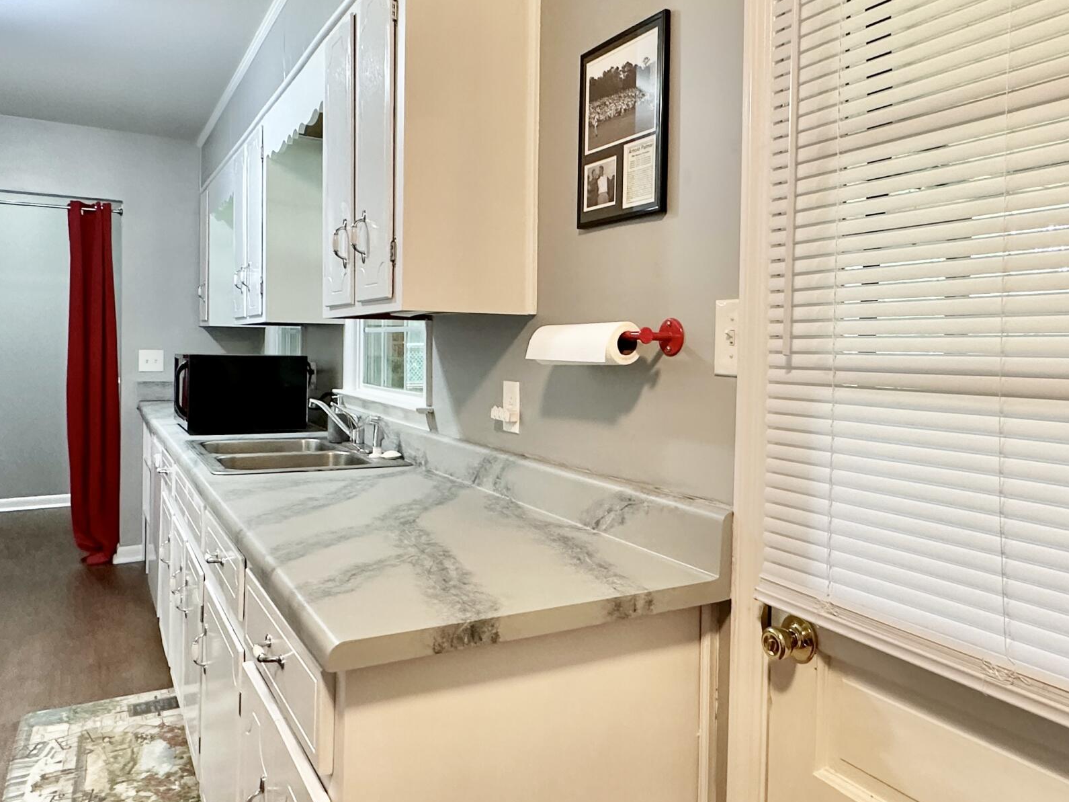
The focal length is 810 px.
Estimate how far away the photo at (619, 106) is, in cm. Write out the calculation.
Endpoints: (628, 28), (624, 221)
True span ≈ 36.5 cm
Apparent span = sqrt((628 - 624)^2 + (221 - 28)^2) = 193 px
Depth = focal length * true span / apparent span = 810 * 36.5 / 193 = 153.2 cm
